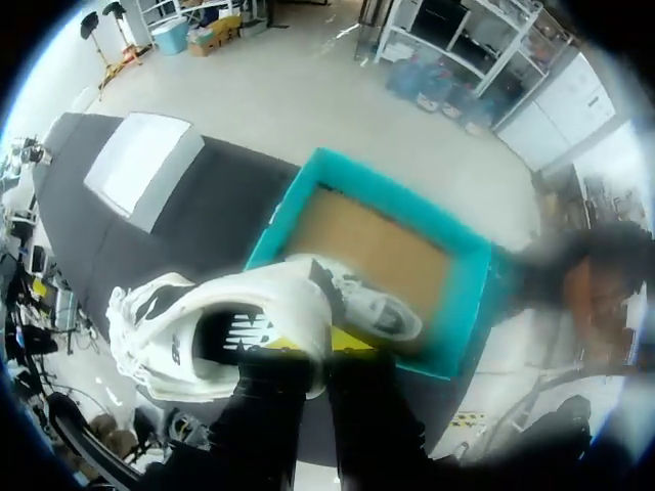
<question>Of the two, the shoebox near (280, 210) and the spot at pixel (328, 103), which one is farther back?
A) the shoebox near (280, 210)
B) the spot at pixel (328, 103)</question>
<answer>B</answer>
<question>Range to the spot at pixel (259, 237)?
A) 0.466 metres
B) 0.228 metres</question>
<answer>A</answer>
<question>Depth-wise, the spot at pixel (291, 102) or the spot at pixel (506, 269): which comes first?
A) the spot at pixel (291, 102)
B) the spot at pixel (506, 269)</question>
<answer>B</answer>
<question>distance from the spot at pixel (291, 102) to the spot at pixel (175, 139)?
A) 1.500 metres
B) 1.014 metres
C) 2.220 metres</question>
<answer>A</answer>
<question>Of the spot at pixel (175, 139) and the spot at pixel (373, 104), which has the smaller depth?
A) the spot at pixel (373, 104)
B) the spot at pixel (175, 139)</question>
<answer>B</answer>
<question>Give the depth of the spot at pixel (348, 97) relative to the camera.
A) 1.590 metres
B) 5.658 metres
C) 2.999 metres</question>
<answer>A</answer>
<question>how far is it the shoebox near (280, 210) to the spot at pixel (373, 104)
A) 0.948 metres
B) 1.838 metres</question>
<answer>B</answer>
